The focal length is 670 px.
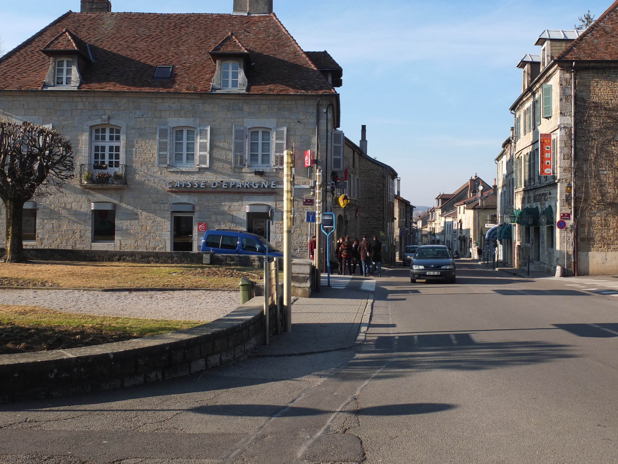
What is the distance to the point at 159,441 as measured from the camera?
5.17 metres

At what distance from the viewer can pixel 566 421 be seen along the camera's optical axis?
18.7 ft

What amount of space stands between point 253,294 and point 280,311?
193cm

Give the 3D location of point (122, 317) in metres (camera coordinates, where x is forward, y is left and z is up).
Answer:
(10.75, 2.97, -1.35)

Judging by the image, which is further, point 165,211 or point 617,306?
point 165,211

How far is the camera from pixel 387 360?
29.1 ft

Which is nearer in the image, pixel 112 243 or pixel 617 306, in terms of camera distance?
pixel 617 306

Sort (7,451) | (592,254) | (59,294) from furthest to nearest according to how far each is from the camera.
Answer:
(592,254) → (59,294) → (7,451)

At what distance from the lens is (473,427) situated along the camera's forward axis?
5559 mm

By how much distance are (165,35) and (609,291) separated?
23.1 metres

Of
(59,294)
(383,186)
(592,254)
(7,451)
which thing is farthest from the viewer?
(383,186)

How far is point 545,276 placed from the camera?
29.5 meters

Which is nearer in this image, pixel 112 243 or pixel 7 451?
pixel 7 451

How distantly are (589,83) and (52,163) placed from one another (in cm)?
2146

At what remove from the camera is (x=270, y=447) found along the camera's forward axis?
5.06m

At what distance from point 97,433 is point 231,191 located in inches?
973

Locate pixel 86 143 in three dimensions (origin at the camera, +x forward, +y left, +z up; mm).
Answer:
(30049, 10030, 3991)

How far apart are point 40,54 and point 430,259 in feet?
68.6

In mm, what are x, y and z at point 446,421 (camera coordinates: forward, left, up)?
(5765, -1178, -1618)

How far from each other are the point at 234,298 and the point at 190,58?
63.8ft

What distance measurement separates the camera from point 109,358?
682 centimetres

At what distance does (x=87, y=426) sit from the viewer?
5.55m

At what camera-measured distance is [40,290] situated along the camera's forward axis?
15254 millimetres
